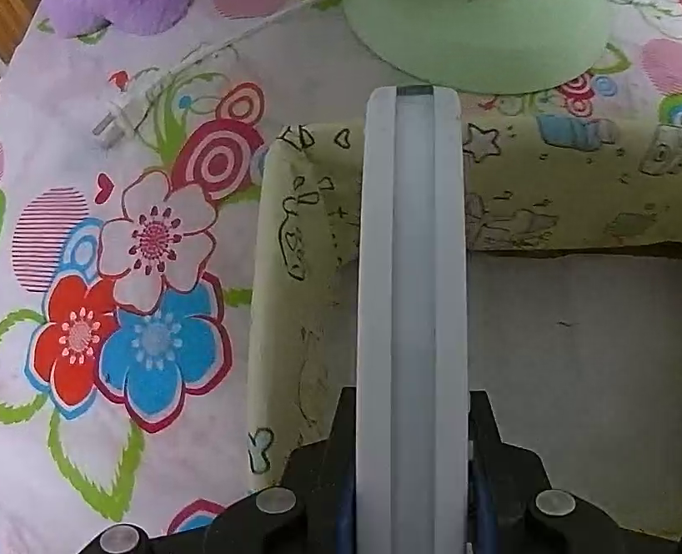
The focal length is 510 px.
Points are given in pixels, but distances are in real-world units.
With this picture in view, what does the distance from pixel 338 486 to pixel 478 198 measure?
11.4cm

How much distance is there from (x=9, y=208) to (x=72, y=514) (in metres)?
0.183

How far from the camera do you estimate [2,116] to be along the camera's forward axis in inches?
11.75

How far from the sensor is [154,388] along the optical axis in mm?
228

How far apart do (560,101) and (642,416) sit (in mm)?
176

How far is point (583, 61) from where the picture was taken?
261mm

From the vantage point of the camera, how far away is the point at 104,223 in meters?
0.259

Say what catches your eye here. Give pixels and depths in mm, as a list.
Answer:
- remote (412, 356): 87 mm
- fabric bin (570, 173): 155 mm

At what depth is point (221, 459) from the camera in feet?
0.705

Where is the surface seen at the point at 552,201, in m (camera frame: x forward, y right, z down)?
(0.170, 0.075, -0.027)

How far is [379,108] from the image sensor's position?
0.102 metres

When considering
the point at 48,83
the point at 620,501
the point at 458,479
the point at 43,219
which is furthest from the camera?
the point at 48,83

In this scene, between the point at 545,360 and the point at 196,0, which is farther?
the point at 196,0

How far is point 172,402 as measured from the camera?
22.5 cm

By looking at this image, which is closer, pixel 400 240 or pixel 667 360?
pixel 400 240

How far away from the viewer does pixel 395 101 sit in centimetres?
10.3

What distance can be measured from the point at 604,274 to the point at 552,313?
0.109 feet

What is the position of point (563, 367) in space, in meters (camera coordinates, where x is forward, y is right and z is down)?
(0.206, 0.096, 0.040)
